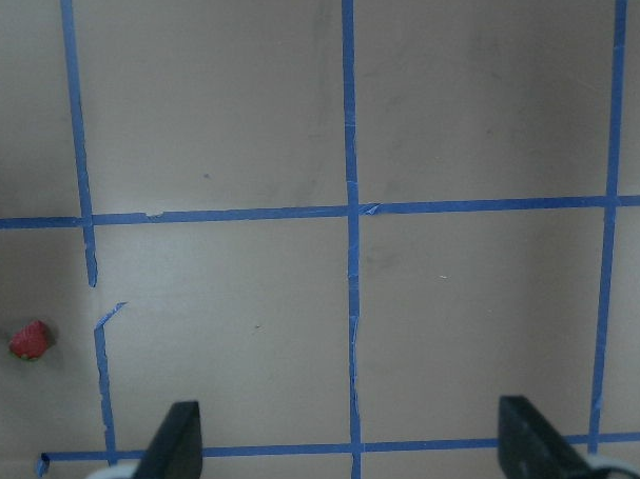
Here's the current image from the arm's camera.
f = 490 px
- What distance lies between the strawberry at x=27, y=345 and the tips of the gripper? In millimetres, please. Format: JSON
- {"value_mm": 389}
